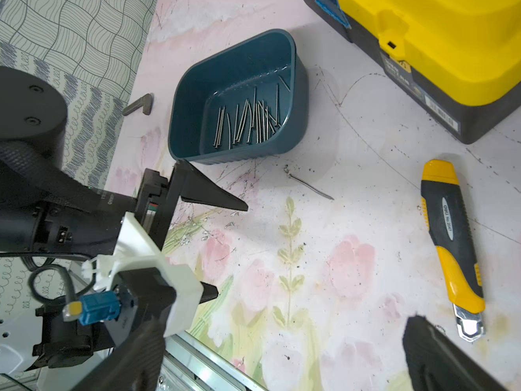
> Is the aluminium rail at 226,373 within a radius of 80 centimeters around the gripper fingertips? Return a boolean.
true
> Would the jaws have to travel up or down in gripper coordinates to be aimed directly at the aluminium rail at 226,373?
down
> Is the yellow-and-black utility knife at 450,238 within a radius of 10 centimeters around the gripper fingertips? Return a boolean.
false
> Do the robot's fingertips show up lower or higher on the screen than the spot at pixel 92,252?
lower
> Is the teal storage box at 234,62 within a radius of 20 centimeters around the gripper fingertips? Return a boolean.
false
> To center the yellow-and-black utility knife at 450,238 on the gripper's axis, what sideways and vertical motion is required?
15.8 centimeters to the right, then 6.7 centimeters down
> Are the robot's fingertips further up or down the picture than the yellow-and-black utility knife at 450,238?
down
